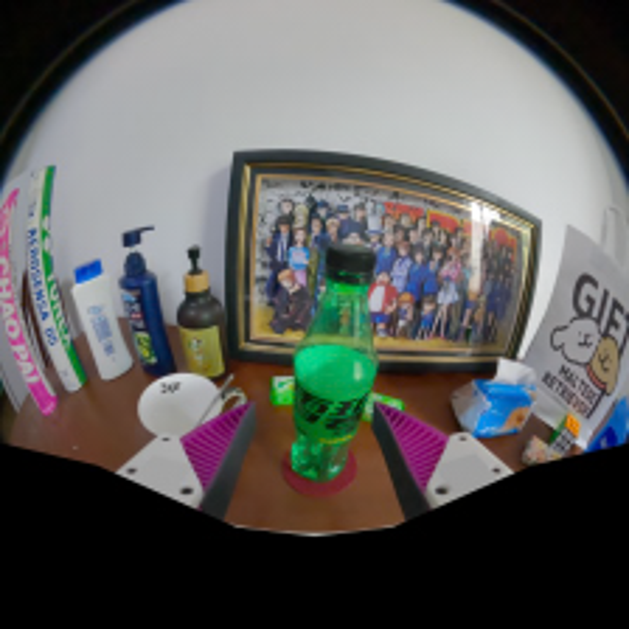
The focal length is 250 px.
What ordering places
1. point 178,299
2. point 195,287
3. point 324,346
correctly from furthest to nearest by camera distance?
point 178,299, point 195,287, point 324,346

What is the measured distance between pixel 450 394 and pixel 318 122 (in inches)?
21.16

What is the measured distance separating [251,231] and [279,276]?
8.5 cm

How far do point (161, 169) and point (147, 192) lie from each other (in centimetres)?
5.8

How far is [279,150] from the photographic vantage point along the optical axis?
0.997ft

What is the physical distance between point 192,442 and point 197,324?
0.247 meters

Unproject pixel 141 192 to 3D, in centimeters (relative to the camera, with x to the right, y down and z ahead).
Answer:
(-37.3, -26.1, 37.7)

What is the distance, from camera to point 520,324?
0.390 meters

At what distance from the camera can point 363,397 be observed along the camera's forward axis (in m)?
0.165

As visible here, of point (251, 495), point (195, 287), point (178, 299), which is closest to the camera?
point (251, 495)

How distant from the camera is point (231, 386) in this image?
367 millimetres

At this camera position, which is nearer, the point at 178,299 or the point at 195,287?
the point at 195,287

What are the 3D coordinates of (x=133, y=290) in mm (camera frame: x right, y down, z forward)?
(-260, -33, 279)

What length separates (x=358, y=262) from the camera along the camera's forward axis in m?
0.133

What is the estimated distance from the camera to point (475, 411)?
27.7 centimetres

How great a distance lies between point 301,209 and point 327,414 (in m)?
0.308

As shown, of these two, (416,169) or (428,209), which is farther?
(428,209)

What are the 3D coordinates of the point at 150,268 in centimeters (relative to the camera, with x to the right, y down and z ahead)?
(-36.8, -10.2, 45.2)

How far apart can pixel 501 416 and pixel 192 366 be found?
49.8 cm

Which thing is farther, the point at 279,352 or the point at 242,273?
the point at 279,352

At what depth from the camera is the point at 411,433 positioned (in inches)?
4.24

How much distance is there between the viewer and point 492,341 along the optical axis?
41.8 cm

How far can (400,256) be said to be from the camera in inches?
14.65
